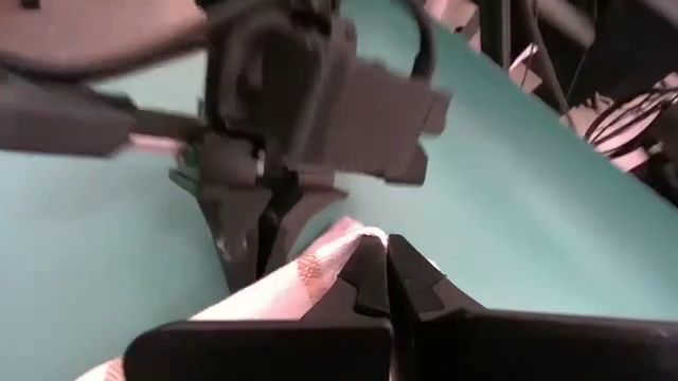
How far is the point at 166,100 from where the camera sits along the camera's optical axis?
0.241m

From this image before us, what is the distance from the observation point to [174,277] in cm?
19.0

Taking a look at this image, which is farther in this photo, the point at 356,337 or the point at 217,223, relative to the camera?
the point at 217,223

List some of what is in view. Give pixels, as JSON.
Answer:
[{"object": "towel", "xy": [331, 252]}]

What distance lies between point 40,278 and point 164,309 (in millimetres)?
58

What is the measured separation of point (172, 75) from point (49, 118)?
0.170 m

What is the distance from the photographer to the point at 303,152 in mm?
108

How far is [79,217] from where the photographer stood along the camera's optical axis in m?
0.186

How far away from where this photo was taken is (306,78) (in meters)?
0.103

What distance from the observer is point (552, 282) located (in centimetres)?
27.5

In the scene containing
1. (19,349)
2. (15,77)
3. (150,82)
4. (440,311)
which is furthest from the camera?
(150,82)

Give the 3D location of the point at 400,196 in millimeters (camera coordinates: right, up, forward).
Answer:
(44, -3, 268)

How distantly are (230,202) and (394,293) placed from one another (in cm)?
10.1

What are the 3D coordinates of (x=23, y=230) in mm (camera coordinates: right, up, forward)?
(-161, -19, 173)

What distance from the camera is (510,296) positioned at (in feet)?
0.844

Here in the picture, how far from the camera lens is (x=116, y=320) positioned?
170 mm

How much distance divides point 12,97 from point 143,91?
15.5 centimetres

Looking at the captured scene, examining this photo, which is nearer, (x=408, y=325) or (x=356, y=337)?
(x=356, y=337)
